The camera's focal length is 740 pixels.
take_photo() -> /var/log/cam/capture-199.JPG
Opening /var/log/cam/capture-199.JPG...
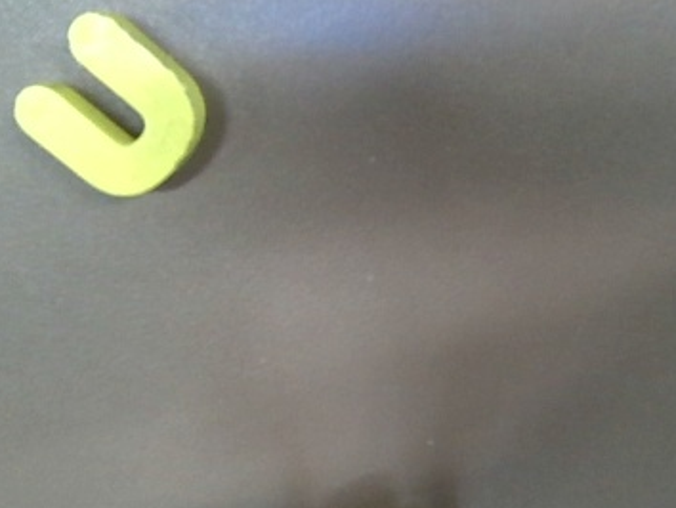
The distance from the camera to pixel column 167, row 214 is 136 millimetres.
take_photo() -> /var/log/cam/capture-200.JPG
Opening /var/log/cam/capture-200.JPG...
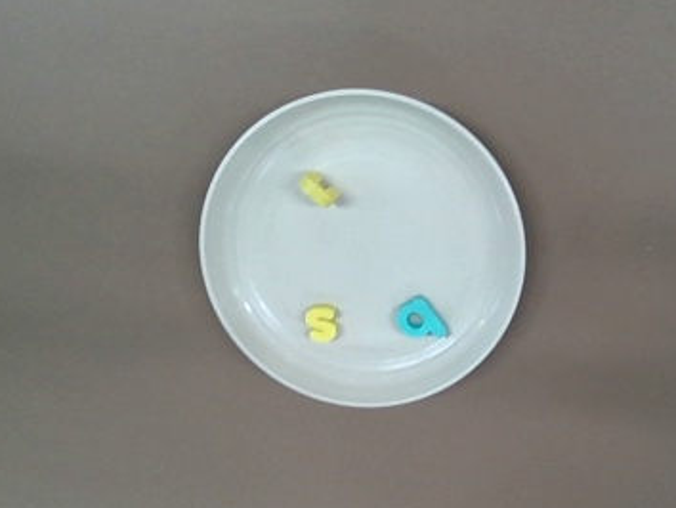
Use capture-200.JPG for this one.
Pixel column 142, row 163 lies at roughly 488 millimetres from the camera.
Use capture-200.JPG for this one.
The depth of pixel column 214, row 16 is 456 millimetres.
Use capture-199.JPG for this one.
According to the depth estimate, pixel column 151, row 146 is 125 millimetres from the camera.
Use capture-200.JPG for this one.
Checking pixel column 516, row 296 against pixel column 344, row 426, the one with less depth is pixel column 516, row 296.
